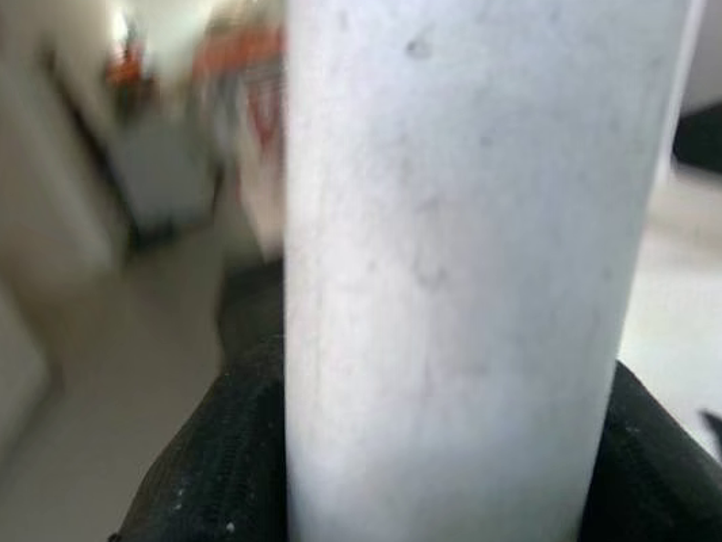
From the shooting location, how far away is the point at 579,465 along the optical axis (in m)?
0.059

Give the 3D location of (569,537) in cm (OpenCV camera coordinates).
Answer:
(2.4, 3.1, 6.2)

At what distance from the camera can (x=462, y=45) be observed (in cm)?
5.0

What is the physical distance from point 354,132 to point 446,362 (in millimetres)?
24

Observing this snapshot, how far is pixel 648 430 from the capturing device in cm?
6.2

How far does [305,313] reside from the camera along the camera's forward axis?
58mm

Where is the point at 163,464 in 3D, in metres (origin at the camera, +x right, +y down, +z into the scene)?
(-0.023, 0.022, 0.064)

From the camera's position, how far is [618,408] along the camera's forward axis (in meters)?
0.064

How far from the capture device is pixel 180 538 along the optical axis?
54mm

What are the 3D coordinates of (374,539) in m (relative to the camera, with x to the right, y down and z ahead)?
(0.001, 0.028, 0.058)

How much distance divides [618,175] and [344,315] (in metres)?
0.029

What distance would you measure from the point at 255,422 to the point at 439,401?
0.022 m

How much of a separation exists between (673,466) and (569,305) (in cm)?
2.2

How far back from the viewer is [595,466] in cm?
6.2

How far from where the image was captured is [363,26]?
52 millimetres

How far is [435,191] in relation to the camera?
5.1 cm
